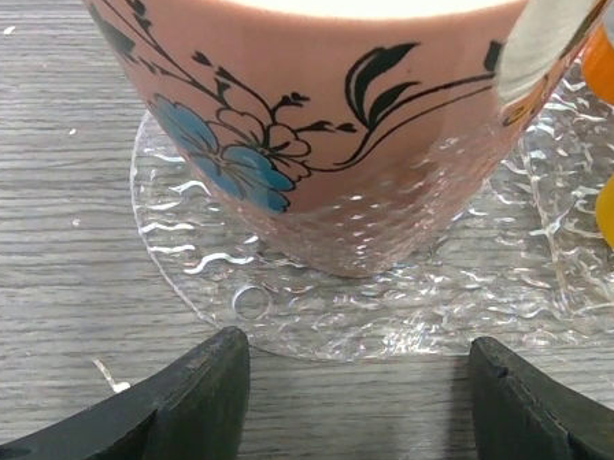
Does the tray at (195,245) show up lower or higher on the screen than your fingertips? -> higher
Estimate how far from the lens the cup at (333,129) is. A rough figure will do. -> 3 inches
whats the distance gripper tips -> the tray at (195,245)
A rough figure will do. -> 2 inches
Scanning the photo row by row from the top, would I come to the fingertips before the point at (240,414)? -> yes
